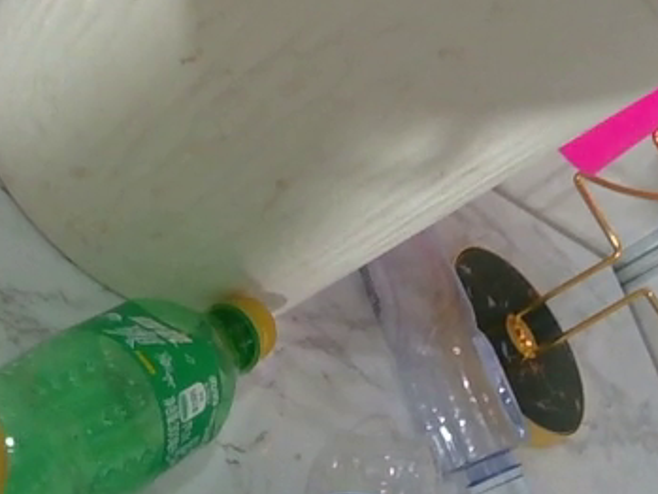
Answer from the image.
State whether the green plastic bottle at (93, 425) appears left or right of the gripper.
left
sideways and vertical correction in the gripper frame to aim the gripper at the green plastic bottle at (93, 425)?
left by 0.084 meters; down by 0.095 meters
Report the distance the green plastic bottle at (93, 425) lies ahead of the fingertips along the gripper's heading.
0.091 meters
